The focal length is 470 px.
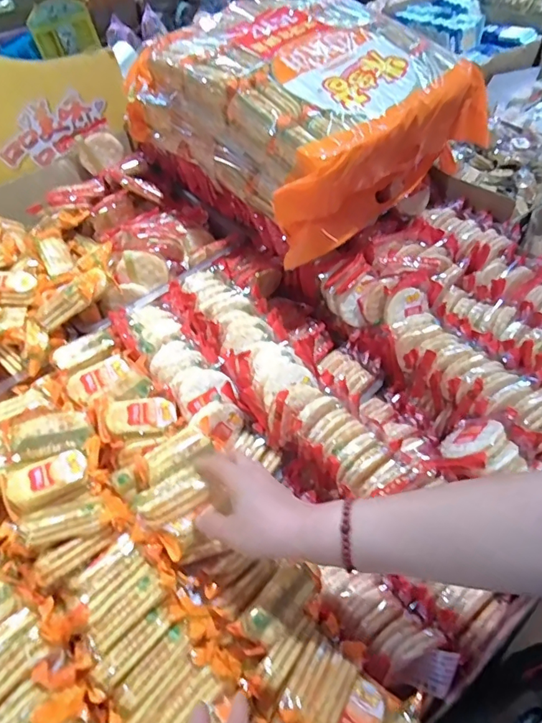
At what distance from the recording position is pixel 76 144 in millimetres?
740

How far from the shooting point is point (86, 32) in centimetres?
228.4

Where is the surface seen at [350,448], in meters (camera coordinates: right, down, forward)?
(0.083, 0.091, 0.499)

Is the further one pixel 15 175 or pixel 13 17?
pixel 13 17

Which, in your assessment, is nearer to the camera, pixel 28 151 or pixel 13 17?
pixel 28 151

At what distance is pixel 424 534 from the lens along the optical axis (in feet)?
1.106

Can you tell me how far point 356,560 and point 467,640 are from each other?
0.679 feet

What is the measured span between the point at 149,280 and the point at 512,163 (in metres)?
0.587

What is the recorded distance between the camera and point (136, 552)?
1.444 ft

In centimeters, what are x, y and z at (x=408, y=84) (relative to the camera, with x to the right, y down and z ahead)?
(16.6, -33.6, 56.2)

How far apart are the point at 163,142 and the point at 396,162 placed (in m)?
0.354

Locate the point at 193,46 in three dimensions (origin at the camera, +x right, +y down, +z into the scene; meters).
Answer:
(-0.104, -0.426, 0.626)

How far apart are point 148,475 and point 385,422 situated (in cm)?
29.9

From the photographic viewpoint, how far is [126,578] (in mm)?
419

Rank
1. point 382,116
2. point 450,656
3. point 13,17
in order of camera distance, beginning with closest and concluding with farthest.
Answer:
point 450,656, point 382,116, point 13,17

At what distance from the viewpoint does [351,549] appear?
363 mm

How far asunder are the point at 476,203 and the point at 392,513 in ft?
1.790

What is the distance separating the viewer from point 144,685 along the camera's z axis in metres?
0.382

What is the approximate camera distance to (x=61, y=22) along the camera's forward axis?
2185 millimetres

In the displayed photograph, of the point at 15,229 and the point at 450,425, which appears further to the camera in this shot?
the point at 15,229

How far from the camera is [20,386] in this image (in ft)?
1.900

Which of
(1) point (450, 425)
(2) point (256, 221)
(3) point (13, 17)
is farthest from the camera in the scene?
(3) point (13, 17)

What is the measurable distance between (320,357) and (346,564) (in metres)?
0.336
